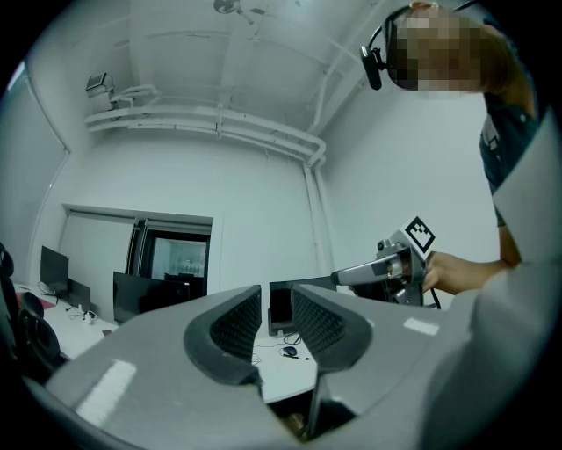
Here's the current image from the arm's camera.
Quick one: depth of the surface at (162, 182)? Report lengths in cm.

106 cm

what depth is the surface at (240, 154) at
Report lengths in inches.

61 in

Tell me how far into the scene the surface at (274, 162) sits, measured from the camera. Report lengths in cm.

172 cm

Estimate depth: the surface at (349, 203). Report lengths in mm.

1420 mm

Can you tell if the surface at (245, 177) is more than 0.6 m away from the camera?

yes

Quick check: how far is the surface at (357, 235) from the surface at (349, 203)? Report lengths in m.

0.40 m

